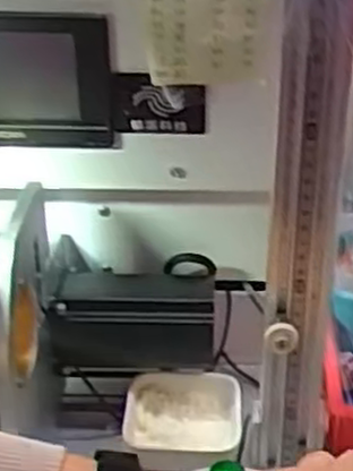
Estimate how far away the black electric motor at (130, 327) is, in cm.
61.1
